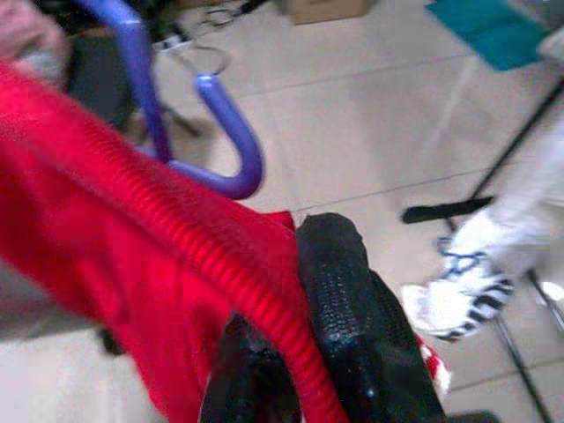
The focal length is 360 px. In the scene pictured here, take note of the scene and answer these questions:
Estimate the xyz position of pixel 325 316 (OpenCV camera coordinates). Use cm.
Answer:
(0.7, 1.8, 5.8)

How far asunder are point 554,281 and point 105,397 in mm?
1185

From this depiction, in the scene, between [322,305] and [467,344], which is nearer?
[322,305]

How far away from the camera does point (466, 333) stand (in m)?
0.864

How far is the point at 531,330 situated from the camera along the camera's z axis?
88.0cm

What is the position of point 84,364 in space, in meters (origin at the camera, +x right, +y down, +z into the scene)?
(-0.486, 0.388, 0.864)

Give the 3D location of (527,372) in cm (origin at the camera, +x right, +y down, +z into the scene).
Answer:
(57.0, 38.8, 82.5)

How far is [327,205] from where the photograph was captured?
1.050 meters

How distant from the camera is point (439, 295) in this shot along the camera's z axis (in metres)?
0.885

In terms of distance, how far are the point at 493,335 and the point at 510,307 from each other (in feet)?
0.326

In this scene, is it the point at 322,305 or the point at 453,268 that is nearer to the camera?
the point at 322,305

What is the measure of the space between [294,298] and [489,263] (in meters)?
1.003

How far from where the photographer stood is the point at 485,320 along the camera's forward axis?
2.858ft

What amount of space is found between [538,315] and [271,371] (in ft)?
3.581

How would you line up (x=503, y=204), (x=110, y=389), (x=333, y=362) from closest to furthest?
(x=333, y=362) → (x=503, y=204) → (x=110, y=389)

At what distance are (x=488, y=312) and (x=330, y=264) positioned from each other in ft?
3.232

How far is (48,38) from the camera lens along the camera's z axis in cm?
86.3

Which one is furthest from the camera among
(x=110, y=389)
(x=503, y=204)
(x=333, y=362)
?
(x=110, y=389)

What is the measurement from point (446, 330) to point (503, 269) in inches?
8.61

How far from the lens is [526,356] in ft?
2.771

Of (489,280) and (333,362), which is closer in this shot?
(333,362)

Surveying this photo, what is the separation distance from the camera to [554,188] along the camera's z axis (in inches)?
21.58

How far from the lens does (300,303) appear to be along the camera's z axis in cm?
6.2
